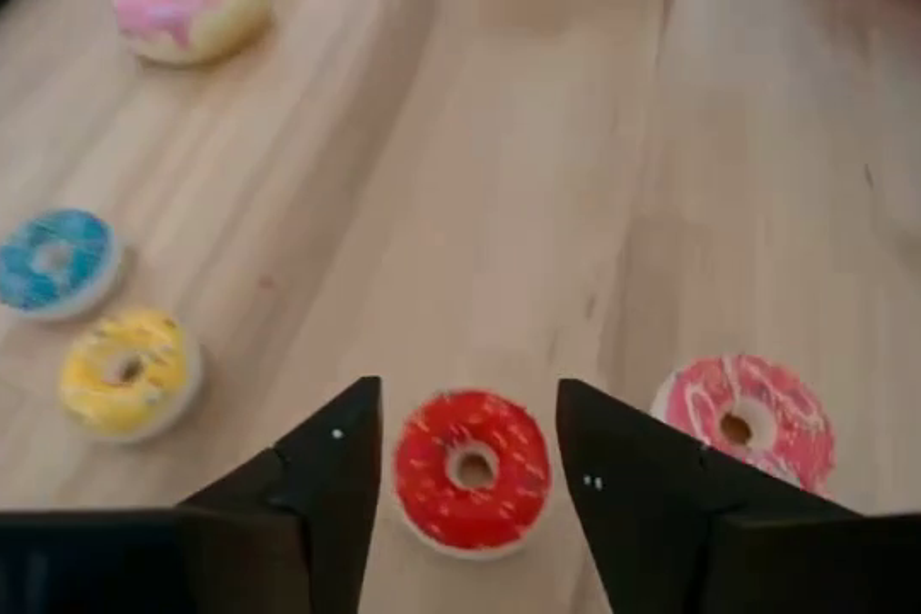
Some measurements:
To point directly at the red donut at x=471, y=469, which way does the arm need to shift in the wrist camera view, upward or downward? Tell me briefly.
Camera frame says down.
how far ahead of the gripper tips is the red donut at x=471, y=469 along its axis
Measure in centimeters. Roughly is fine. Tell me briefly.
Roughly 4 centimetres.
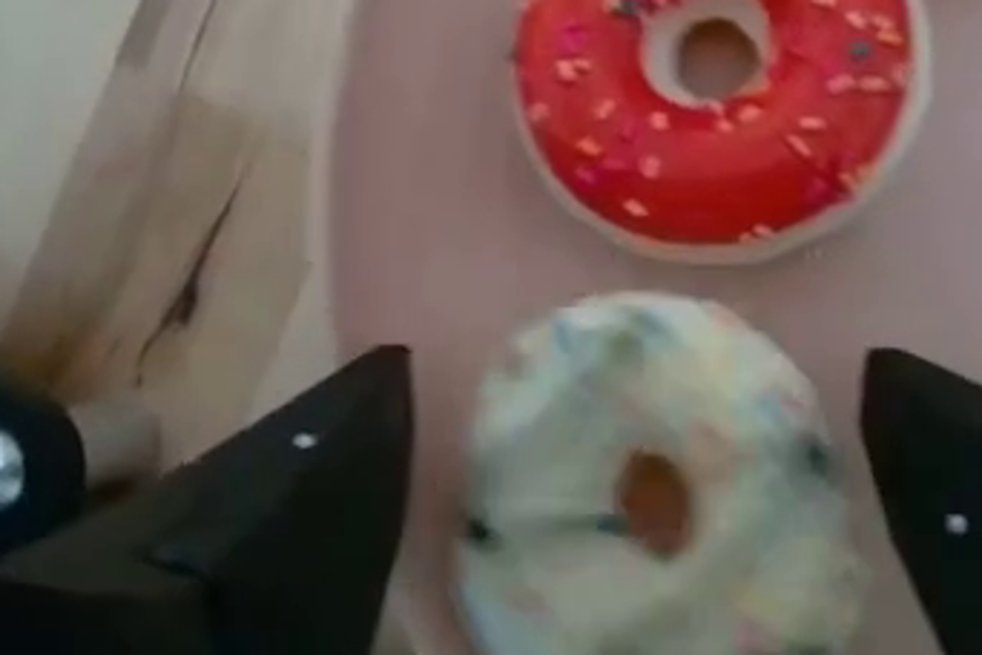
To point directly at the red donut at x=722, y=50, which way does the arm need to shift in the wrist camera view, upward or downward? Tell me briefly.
Camera frame says up.
